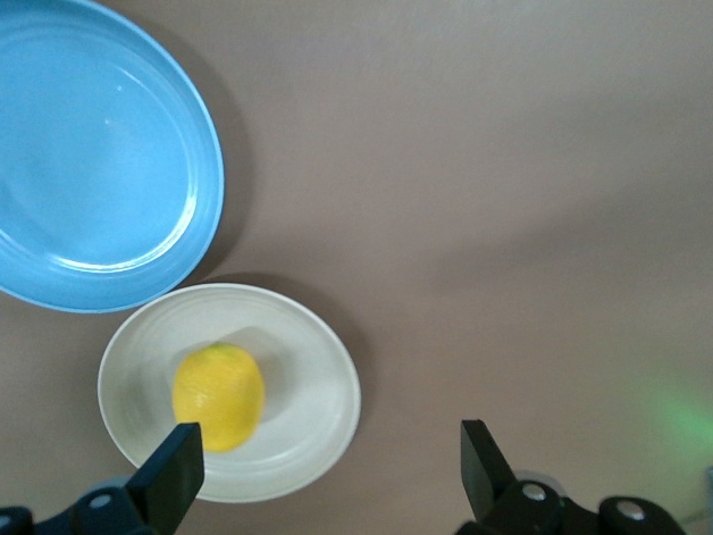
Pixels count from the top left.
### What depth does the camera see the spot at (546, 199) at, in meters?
From the viewpoint of this photo, the spot at (546, 199) is 0.320 m away.

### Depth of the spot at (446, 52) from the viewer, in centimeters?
From the lens, the spot at (446, 52) is about 28.6 cm away.

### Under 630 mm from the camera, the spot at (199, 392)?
yes

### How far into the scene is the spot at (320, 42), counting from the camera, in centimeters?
From the viewpoint of this photo, the spot at (320, 42) is 28.2 cm away.

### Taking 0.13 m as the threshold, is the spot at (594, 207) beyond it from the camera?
yes

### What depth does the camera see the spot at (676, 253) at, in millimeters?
Seen from the camera, the spot at (676, 253) lies at a depth of 337 mm.

